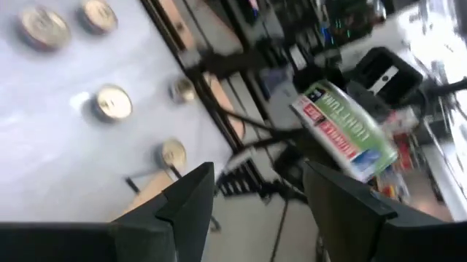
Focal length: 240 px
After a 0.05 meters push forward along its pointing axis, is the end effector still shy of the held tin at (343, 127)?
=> yes
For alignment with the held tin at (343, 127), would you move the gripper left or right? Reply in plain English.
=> To line up with the held tin at (343, 127), the gripper must shift right.
